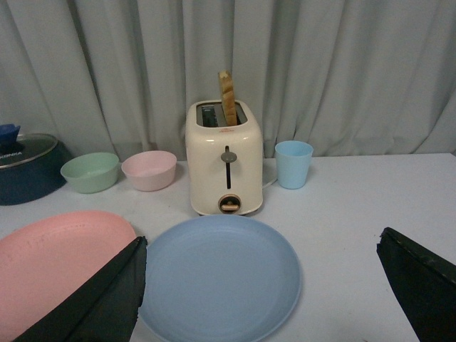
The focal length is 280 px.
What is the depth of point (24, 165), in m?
0.55
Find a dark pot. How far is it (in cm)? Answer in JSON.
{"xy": [32, 160], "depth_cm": 56.4}
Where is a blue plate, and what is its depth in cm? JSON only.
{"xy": [224, 281], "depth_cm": 39.4}
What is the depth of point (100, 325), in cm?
6.9
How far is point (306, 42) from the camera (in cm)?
54.9
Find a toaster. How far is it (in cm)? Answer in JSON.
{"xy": [224, 152], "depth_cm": 44.4}
